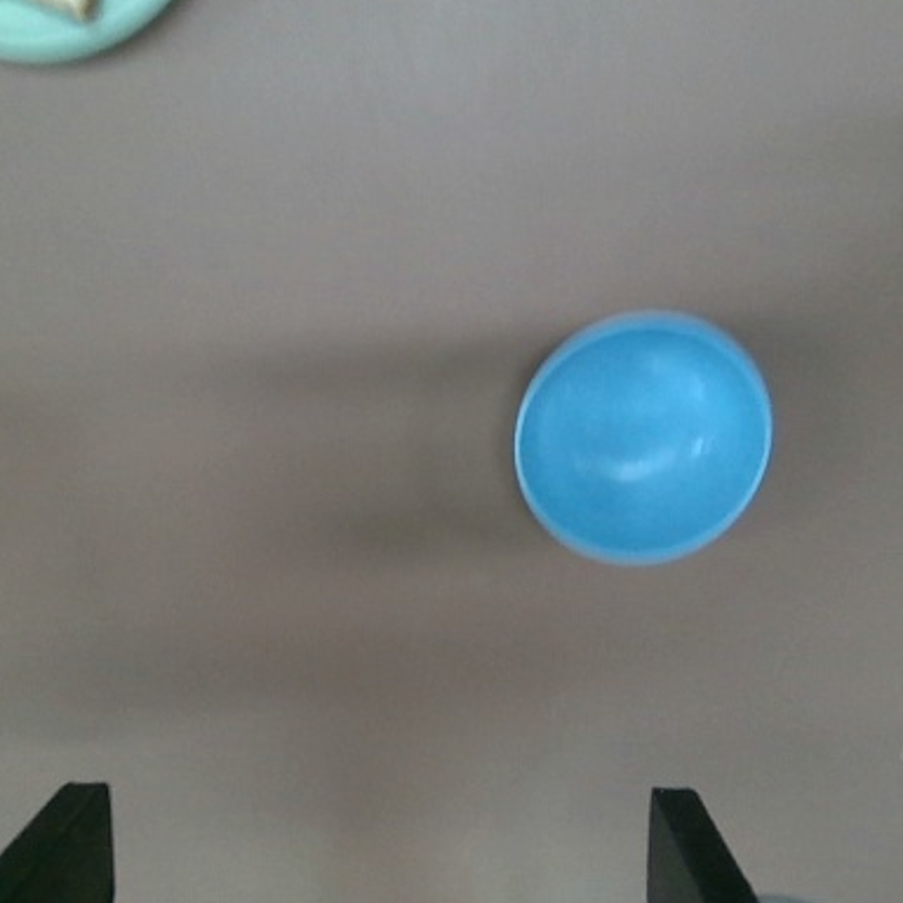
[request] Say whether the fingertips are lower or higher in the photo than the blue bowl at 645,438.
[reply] lower
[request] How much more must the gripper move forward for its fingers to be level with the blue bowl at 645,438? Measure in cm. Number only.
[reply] 36.2
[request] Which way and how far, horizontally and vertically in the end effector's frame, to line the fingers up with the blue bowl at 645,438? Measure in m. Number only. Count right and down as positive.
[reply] 0.126, -0.045
